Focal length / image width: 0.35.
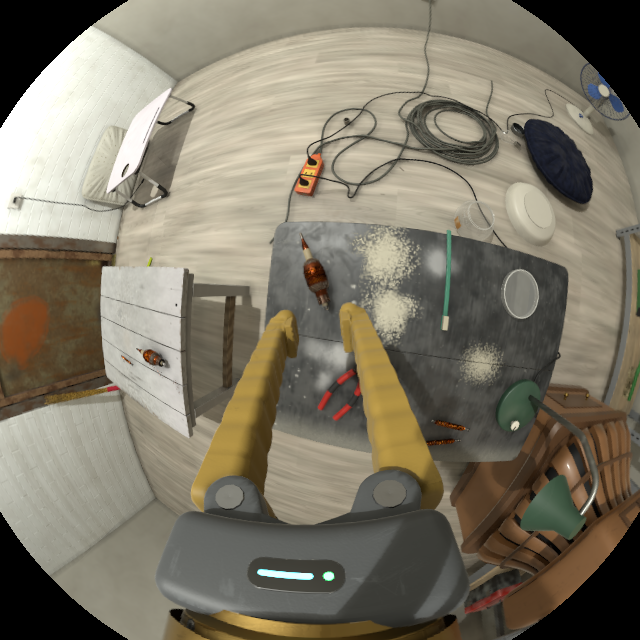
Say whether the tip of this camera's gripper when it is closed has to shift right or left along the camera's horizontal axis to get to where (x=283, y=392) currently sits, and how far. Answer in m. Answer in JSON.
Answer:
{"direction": "left", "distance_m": 0.078}

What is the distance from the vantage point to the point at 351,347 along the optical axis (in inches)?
7.97

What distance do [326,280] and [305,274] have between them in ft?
0.13

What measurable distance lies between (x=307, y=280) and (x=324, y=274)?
3.2 cm

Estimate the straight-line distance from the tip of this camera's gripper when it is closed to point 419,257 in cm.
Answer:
25.5

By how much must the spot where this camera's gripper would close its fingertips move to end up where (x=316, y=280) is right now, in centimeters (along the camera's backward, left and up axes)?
(-14.8, 0.5, 7.5)

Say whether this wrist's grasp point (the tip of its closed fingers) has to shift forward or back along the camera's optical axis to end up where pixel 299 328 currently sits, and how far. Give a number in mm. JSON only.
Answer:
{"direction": "forward", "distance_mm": 206}

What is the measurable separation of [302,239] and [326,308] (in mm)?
136

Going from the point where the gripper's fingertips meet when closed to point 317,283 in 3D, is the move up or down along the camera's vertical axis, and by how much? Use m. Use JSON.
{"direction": "up", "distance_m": 0.070}

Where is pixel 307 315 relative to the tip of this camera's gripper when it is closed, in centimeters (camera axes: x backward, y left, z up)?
(-19.9, 2.3, 1.6)

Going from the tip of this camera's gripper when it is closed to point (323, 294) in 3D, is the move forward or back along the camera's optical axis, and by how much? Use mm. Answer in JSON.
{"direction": "forward", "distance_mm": 157}

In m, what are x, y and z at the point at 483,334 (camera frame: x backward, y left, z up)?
(-0.348, -0.310, -0.027)

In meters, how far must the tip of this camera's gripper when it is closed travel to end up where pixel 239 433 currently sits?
0.16

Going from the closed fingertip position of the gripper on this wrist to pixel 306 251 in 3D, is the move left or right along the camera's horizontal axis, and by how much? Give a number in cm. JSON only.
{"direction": "left", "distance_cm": 2.3}

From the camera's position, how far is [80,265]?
2.687 feet

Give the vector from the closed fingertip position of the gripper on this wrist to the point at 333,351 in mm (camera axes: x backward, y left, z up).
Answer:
(-193, -27, -53)

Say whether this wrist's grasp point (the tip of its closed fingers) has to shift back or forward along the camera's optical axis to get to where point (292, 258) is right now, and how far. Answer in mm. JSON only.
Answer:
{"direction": "forward", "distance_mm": 195}

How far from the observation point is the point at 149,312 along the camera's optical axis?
49.8 centimetres

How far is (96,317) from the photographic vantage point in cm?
100.8

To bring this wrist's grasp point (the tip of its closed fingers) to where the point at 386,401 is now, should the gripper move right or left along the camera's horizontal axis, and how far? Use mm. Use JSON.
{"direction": "right", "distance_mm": 30}
